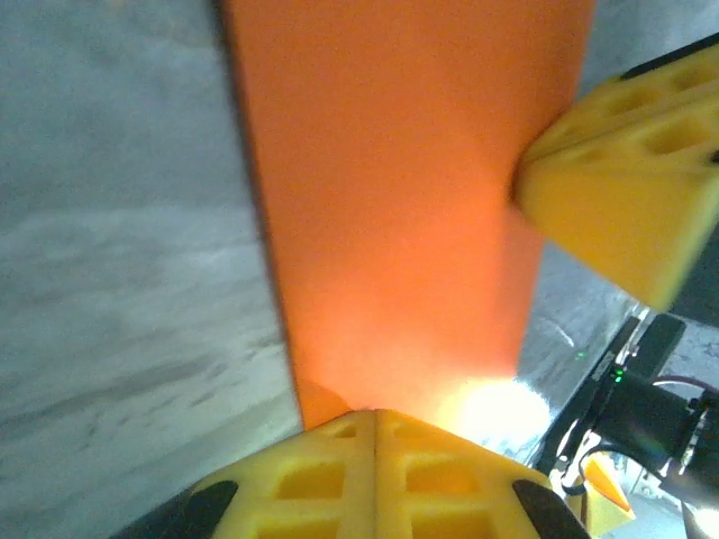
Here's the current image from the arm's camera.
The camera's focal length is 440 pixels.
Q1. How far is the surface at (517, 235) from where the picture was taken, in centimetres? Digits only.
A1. 11.9

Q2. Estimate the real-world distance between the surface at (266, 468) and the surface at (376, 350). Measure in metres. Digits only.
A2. 0.029

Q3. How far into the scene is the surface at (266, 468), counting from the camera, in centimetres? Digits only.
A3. 6.8

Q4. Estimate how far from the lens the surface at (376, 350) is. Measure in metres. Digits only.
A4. 0.086

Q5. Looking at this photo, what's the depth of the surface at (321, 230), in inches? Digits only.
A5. 2.4

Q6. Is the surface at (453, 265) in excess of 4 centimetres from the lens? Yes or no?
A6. yes

